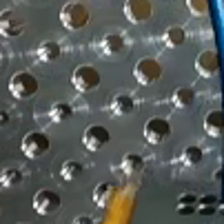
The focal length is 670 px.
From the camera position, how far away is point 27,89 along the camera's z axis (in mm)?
227

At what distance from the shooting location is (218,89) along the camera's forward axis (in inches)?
8.42

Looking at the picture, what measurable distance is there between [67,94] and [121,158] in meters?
0.027

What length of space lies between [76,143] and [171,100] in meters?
0.034

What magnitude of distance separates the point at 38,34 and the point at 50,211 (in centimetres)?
6.0

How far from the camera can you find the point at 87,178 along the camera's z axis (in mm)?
227

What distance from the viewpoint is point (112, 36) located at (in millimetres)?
218

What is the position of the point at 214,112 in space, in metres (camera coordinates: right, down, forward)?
(0.033, 0.000, 0.217)

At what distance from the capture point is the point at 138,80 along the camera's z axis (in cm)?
21.7

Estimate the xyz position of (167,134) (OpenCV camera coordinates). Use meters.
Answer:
(0.018, 0.007, 0.221)

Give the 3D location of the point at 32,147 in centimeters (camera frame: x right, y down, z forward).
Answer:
(-2.6, 1.2, 23.1)

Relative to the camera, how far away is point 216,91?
0.214 m

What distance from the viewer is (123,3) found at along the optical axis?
8.38 inches

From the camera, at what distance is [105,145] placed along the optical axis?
0.736 ft

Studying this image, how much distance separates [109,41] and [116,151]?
0.036m

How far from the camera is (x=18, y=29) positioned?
221mm
